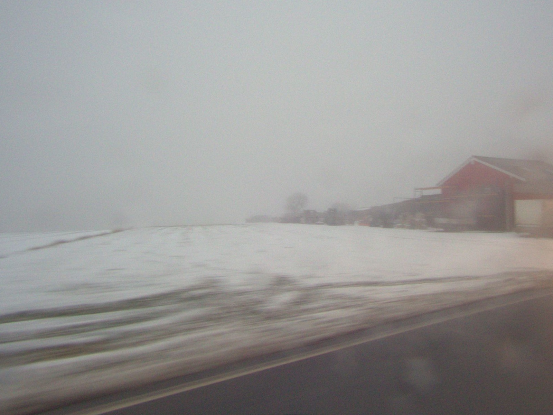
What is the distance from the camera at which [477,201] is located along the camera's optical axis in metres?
33.1

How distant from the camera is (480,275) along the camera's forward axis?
8.04 m

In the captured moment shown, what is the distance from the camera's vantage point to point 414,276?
27.0 ft

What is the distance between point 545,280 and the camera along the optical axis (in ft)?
23.5

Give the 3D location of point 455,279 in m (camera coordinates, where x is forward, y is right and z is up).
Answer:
(7.71, 4.20, -1.61)

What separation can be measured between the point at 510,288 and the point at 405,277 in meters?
2.19

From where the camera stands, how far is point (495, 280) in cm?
710

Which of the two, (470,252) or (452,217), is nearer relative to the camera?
(470,252)

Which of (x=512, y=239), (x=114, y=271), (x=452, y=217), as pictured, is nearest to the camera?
(x=114, y=271)

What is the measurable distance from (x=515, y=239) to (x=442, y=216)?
39.1 feet

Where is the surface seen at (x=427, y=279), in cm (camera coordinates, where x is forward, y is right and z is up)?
(781, 357, -164)

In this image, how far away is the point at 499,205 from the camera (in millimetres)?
30474

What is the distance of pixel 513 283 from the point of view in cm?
685

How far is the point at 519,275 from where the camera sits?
758 centimetres

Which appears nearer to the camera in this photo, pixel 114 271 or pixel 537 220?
pixel 114 271

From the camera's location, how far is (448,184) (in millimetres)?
36750

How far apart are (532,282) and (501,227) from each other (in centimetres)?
2716

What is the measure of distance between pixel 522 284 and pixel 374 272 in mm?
3244

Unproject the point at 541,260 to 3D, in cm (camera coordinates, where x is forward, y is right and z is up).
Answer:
(1081, 881, -169)

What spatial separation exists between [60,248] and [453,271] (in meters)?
15.5

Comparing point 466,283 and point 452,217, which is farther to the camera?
point 452,217

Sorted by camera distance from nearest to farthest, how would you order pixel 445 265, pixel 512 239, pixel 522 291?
1. pixel 522 291
2. pixel 445 265
3. pixel 512 239

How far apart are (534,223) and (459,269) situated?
1934 centimetres
